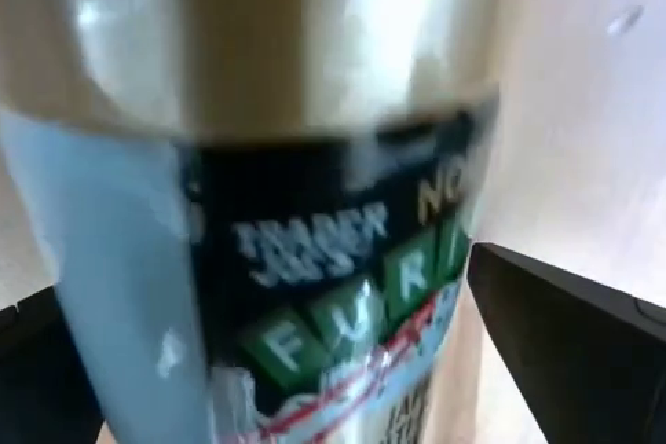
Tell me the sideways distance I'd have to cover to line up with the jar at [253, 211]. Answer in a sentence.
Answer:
That's 0.5 in left.
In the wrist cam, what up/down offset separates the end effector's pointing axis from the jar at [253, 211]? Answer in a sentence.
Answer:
The jar at [253, 211] is 1.4 in up.
